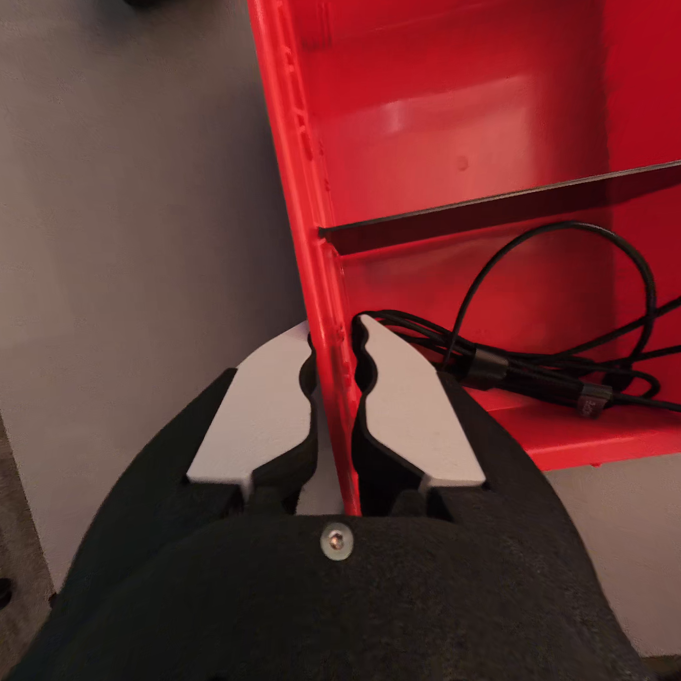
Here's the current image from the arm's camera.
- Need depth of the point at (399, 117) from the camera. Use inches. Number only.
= 7.1
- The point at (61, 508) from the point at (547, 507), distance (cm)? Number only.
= 34.5
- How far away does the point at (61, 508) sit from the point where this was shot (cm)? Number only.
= 23.8
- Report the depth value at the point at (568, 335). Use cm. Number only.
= 19.9
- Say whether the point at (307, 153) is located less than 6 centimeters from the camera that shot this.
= No.
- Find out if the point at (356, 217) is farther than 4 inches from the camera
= Yes.
